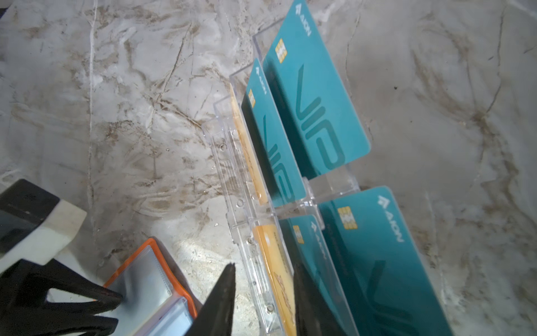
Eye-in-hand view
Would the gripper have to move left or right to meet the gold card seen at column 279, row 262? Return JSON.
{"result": "right"}
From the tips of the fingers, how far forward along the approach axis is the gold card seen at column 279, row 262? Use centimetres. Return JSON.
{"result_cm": 2.1}
